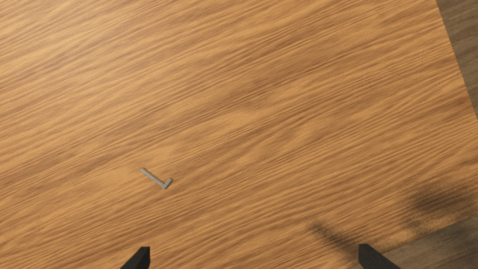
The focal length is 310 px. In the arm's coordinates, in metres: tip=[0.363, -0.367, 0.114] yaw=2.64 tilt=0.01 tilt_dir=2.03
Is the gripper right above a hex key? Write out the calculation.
Hex key: at (156, 179)
Spot straight below the gripper: (240, 163)
Offset right in the picture ≈ -0.095 m
Offset up in the picture ≈ -0.017 m
Picture right, in the arm's axes = (cos(yaw), sin(yaw)) = (cos(2.64), sin(2.64)) = (-0.877, 0.481)
Picture up, in the arm's axes = (-sin(yaw), cos(yaw)) = (-0.481, -0.877)
Move = offset right * picture right + offset up * picture up = -0.095 * (-0.877, 0.481) + (-0.017) * (-0.481, -0.877) = (0.091, -0.031) m
Goal = tip + move = (0.363, -0.367) + (0.091, -0.031) = (0.454, -0.398) m
Length of the move = sqrt(0.091^2 + (-0.031)^2) = 0.096 m
Lined up (within 0.02 m)? 0.096 >= 0.02, so no
